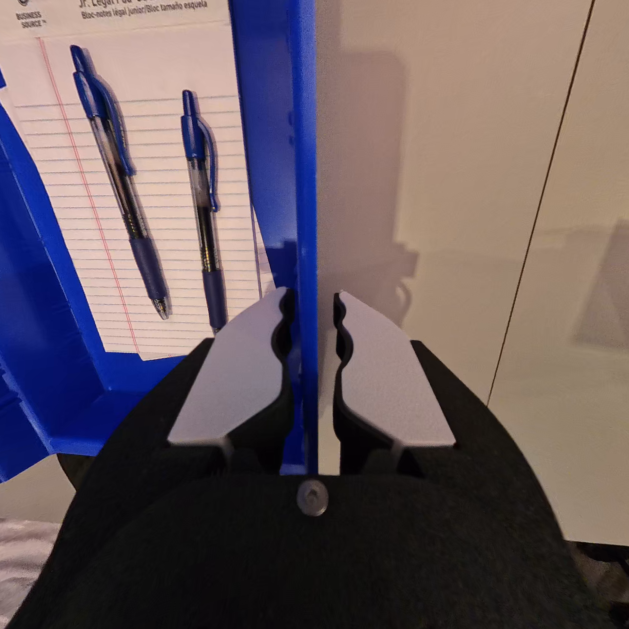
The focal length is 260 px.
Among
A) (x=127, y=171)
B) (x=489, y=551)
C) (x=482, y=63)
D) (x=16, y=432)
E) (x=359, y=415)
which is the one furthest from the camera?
(x=16, y=432)

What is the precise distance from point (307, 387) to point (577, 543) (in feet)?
6.84

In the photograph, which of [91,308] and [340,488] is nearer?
[340,488]

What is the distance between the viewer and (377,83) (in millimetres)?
133

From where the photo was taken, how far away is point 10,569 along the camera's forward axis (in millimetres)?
384

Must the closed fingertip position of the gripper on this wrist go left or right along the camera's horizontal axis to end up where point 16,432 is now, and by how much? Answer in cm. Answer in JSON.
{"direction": "left", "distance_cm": 19.5}

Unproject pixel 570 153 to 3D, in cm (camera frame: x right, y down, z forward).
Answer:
(13.4, -8.5, 13.8)

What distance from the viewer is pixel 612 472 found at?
0.23 metres

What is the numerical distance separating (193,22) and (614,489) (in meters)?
0.45

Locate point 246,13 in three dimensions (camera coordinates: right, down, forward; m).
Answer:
(-0.032, -0.141, 0.124)

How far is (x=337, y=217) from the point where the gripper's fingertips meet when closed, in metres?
0.05

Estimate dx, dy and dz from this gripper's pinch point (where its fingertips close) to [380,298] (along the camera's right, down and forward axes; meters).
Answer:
(0.045, 0.000, 0.036)

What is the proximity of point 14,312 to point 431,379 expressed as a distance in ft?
0.80

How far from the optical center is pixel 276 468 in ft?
0.54

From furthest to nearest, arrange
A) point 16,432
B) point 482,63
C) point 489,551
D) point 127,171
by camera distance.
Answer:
point 16,432, point 127,171, point 482,63, point 489,551

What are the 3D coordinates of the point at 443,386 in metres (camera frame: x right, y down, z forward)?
(0.037, 0.021, 0.076)

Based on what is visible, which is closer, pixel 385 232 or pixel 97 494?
pixel 97 494

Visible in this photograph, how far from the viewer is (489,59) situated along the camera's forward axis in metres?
0.12

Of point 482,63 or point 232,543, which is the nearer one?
point 232,543

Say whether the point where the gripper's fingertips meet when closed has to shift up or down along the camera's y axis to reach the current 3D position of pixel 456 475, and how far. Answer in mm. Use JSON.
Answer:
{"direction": "down", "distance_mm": 44}

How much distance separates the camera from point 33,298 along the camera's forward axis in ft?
0.58

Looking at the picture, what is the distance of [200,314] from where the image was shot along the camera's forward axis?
185 mm

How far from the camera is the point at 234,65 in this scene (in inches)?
5.07

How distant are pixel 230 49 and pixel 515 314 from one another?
22.1cm

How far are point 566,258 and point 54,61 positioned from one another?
0.990 feet

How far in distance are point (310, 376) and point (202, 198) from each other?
0.12 m

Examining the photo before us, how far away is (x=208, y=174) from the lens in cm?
14.6
